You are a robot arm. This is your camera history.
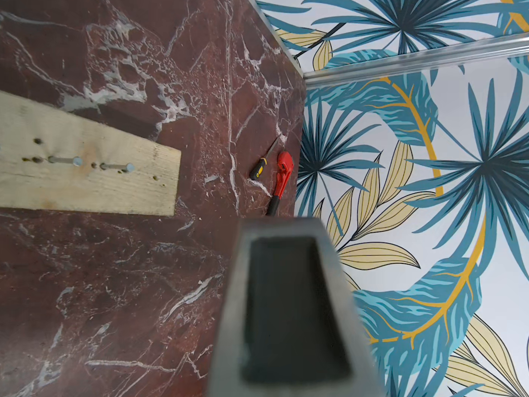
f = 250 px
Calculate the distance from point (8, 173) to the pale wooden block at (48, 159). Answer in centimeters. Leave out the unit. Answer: 2.7
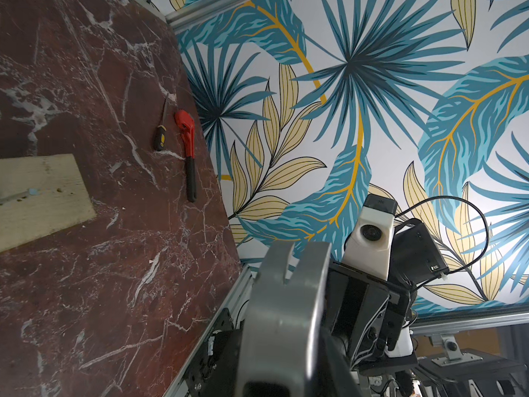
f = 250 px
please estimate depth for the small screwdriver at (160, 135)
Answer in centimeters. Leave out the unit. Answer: 55.1
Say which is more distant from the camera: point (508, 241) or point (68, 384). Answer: point (508, 241)
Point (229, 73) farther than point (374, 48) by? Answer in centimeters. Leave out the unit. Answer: 11.1
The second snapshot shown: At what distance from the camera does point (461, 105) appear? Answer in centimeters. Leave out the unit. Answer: 62.1
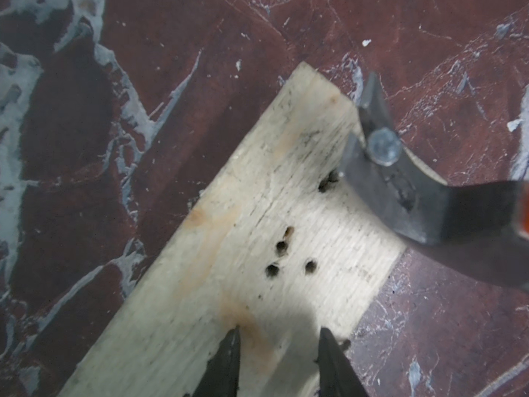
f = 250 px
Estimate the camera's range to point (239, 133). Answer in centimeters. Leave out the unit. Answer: 14.1
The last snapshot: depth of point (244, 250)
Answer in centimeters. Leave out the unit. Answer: 10.3
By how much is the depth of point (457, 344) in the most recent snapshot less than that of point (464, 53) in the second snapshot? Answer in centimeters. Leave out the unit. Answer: 46.1
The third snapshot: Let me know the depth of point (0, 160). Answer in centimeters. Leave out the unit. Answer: 14.0
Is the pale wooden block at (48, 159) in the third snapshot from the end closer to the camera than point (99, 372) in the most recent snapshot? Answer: No
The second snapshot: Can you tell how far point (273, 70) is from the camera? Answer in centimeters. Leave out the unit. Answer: 72.8
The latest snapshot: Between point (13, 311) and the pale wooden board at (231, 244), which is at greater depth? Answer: point (13, 311)
